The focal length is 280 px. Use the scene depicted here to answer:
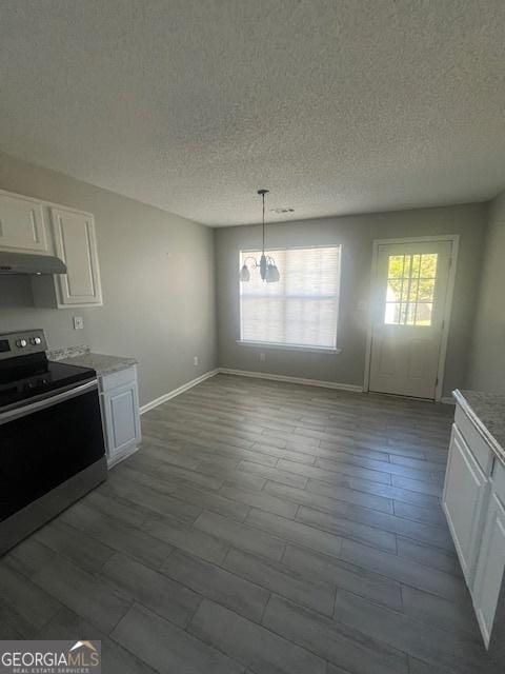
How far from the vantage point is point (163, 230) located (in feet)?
12.2

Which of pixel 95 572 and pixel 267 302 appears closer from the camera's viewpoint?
pixel 95 572

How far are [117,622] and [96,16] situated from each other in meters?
2.60

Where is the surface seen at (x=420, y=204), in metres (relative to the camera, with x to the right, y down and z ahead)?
(2.10, -1.65, 3.52)

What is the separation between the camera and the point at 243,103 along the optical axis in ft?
5.24

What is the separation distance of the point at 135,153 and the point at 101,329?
173cm

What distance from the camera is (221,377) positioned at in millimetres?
5004

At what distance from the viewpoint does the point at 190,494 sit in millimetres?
2178

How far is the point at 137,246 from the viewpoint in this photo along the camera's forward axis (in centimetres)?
336

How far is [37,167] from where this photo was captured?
2375mm

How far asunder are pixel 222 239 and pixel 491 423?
4376 mm

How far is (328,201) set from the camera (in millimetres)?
3393

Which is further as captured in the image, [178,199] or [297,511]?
[178,199]

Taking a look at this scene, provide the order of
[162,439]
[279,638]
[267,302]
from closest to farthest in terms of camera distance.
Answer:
[279,638], [162,439], [267,302]

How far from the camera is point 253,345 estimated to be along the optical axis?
16.3ft

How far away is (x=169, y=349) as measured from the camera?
4.04 meters

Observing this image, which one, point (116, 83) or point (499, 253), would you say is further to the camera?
point (499, 253)

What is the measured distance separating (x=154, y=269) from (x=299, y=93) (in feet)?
8.70

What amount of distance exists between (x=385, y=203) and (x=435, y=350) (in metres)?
2.04

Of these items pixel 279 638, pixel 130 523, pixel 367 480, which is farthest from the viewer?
pixel 367 480

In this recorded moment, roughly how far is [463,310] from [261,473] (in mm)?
3279

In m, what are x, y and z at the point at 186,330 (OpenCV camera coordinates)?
(-1.02, -0.11, 4.36)

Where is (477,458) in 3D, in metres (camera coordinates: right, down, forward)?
(1.14, 0.62, 1.44)
